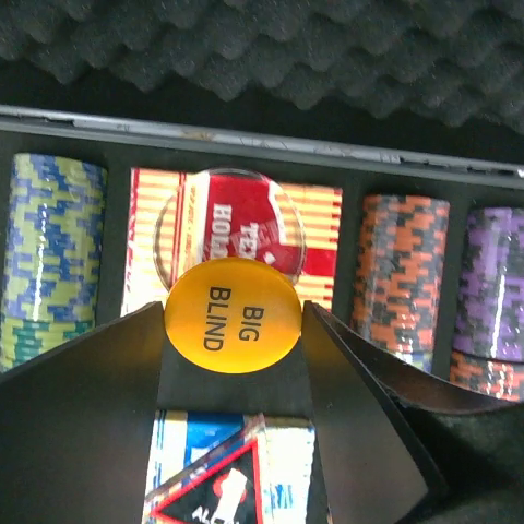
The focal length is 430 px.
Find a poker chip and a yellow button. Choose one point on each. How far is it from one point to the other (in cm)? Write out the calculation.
Poker chip: at (508, 248), depth ≈ 18.7 cm
Yellow button: at (234, 308), depth ≈ 14.6 cm
Offset across the image ≈ 12.2 cm
Depth offset = 18.7 − 14.6 = 4.1 cm
Total distance = √(offset across the image² + depth offset²) = √(12.2² + 4.1²) = 12.9 cm
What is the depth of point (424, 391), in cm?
7.3
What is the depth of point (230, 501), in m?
0.183
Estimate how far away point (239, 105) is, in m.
0.179
